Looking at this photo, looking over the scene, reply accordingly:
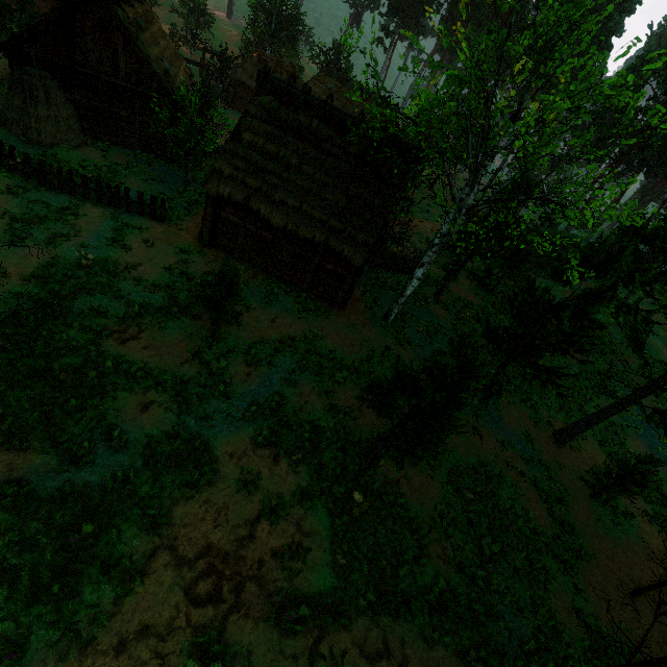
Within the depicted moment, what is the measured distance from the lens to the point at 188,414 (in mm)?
10625

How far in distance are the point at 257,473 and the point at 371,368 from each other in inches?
293

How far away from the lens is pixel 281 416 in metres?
11.9

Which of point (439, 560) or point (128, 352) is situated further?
point (128, 352)

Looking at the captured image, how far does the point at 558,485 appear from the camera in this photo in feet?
52.2

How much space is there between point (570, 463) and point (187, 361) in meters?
20.0

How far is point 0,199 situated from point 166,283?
8083mm

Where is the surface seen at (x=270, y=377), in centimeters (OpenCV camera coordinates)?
(-246, 173, 1300)

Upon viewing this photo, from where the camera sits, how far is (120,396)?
9992mm

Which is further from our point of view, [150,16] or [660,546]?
[150,16]

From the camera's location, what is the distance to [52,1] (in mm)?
34719

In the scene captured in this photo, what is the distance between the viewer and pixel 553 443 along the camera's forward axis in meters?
18.5

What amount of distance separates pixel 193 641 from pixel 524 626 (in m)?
9.39

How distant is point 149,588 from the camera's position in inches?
269

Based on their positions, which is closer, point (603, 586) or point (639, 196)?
point (603, 586)

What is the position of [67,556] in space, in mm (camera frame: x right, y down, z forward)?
(-5221, 4363, 6539)

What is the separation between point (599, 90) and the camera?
11.1 metres

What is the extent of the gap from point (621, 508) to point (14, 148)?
3396 centimetres

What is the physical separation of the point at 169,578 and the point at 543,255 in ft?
135

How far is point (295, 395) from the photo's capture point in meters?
12.8

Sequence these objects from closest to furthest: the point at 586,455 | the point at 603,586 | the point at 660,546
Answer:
1. the point at 603,586
2. the point at 660,546
3. the point at 586,455

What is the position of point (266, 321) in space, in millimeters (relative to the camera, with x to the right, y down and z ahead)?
(-3068, -547, 15219)

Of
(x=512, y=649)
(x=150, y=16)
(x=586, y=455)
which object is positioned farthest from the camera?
(x=150, y=16)
